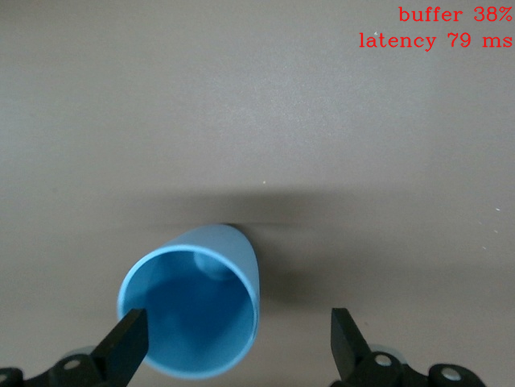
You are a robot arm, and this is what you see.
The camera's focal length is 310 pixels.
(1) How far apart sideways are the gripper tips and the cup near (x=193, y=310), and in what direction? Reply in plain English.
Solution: The TCP must translate sideways to align with the cup near (x=193, y=310), by 40 mm to the left.
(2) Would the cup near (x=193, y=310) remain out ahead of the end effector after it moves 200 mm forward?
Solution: nope
